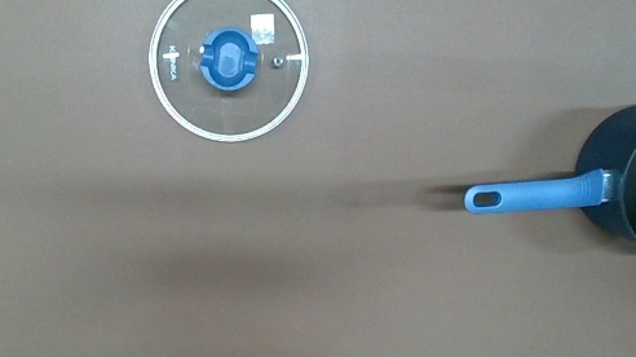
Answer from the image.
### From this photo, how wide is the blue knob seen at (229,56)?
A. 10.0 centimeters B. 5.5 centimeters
B.

